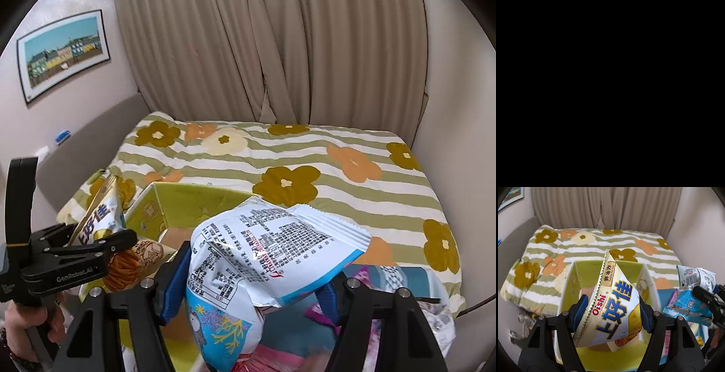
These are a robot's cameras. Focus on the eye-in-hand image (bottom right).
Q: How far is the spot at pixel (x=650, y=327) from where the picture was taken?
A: 61 mm.
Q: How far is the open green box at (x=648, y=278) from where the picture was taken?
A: 275 mm.
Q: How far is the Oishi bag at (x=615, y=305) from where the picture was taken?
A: 88 mm.
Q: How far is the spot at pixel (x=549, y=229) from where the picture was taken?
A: 796 mm.
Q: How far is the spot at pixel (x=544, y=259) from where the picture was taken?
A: 614 mm.
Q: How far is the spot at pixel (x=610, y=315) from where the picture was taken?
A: 82 mm.
